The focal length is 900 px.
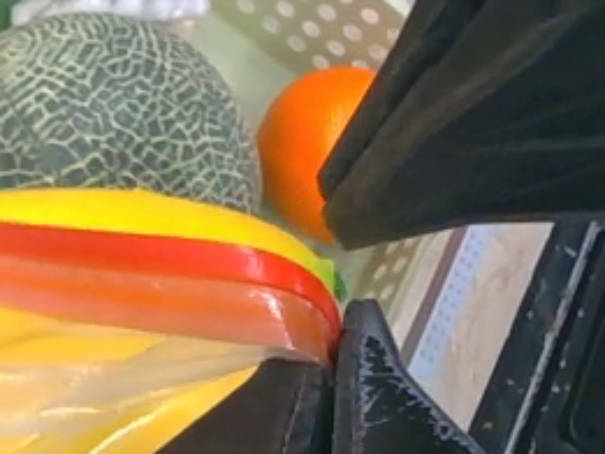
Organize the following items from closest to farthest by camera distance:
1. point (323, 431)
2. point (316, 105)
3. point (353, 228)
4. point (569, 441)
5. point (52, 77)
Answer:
1. point (323, 431)
2. point (353, 228)
3. point (52, 77)
4. point (316, 105)
5. point (569, 441)

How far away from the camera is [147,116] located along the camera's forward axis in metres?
0.278

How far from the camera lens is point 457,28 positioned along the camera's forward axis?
0.149 metres

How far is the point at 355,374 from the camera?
10.8 cm

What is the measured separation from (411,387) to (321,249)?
31.5cm

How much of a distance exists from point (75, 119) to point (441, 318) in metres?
0.162

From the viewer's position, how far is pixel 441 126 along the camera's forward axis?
0.154 m

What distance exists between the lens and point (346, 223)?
178mm

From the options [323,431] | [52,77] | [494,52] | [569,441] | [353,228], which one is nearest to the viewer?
[323,431]

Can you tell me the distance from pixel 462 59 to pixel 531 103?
1.6 cm

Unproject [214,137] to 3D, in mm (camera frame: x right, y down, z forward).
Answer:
(-27, -29, 291)

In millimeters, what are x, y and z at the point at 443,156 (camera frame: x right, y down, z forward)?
(26, -13, 161)

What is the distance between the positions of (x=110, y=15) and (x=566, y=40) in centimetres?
20.0

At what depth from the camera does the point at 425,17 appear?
0.507 ft

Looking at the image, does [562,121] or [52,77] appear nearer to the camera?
[562,121]

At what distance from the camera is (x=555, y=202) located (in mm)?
172

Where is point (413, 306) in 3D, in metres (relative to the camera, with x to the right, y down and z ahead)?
(0.046, 0.032, 0.367)

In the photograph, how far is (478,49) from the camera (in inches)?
5.54

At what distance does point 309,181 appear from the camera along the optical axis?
0.377 meters

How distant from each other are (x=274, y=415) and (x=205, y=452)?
11mm

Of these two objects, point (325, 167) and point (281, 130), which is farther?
point (281, 130)

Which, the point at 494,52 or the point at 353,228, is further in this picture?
the point at 353,228

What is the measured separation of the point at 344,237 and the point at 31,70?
0.142m
